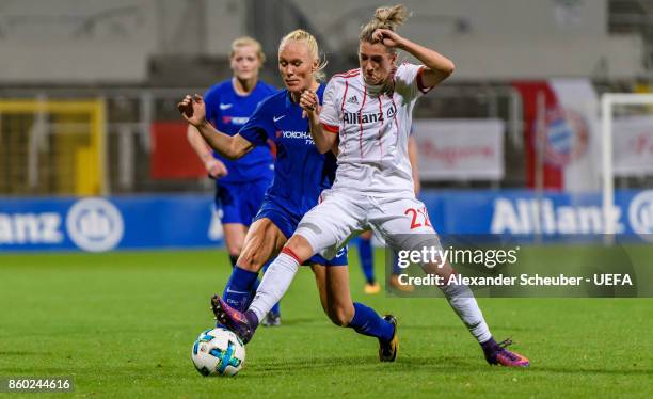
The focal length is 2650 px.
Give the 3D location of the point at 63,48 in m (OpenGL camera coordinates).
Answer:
(-5.33, 3.06, -53.62)

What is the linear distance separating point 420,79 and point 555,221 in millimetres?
30650

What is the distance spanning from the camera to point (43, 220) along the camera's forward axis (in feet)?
144

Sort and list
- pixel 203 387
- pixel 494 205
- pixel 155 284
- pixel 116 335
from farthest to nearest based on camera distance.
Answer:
pixel 494 205 → pixel 155 284 → pixel 116 335 → pixel 203 387

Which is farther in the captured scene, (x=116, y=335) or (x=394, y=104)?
(x=116, y=335)

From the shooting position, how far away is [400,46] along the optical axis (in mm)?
13852

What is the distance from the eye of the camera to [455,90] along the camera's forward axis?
48.4m

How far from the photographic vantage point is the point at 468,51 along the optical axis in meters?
54.0

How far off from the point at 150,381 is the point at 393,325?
95.1 inches

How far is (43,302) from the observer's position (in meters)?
27.3

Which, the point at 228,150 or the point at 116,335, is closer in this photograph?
the point at 228,150

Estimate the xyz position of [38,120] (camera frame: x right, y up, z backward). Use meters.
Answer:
(-5.19, 1.43, -47.72)

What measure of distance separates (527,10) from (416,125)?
979 cm

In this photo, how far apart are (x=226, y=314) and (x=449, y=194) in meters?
31.4

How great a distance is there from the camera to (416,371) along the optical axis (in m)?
15.1

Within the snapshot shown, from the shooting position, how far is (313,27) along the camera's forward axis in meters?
52.0

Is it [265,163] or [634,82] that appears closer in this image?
[265,163]

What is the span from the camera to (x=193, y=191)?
47.6 metres

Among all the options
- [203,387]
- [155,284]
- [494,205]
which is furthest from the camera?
[494,205]

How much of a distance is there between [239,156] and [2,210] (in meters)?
27.7

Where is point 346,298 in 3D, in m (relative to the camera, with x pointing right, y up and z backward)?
(0.12, -0.60, -16.05)

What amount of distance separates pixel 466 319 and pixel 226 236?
287 inches

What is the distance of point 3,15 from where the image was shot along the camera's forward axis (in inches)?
2135
